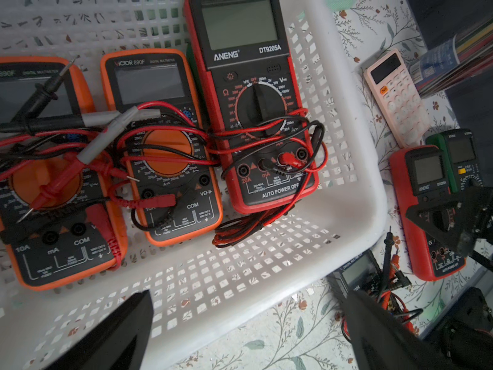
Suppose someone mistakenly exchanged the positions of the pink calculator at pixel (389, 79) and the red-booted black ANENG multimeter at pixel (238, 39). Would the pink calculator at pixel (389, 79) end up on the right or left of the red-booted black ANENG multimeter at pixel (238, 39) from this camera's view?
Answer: Left.
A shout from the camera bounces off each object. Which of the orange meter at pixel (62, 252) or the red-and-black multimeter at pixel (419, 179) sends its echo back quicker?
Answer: The orange meter.
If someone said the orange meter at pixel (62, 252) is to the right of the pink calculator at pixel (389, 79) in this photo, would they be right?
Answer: No.
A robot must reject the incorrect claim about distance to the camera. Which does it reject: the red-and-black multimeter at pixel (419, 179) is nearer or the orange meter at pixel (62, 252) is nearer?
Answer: The red-and-black multimeter is nearer.
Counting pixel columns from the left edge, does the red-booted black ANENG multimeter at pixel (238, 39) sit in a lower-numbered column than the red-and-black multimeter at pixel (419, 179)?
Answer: Yes.
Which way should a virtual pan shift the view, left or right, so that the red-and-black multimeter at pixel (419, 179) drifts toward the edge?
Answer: Left.
